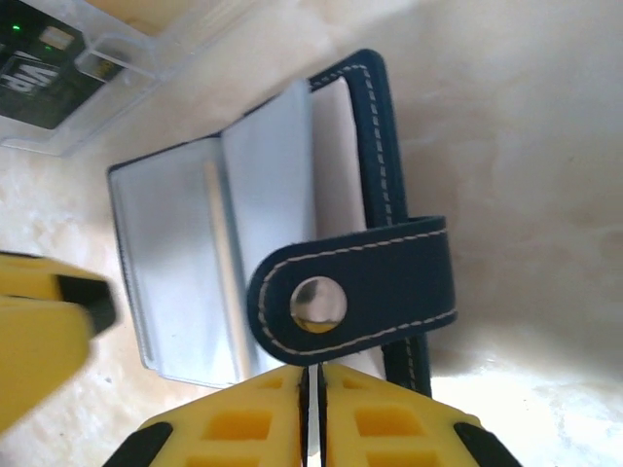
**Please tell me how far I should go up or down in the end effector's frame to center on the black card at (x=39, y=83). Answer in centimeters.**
Move the gripper 6.0 cm up.

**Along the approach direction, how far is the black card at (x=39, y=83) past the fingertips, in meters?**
Approximately 0.123 m.

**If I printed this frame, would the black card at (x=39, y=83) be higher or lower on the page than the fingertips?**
In the frame, the black card at (x=39, y=83) appears higher than the fingertips.

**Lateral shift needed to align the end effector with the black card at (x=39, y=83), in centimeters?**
Something like 12.8 cm to the left.

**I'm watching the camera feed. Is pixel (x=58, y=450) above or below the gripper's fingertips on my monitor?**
In the picture, pixel (x=58, y=450) is below the gripper's fingertips.

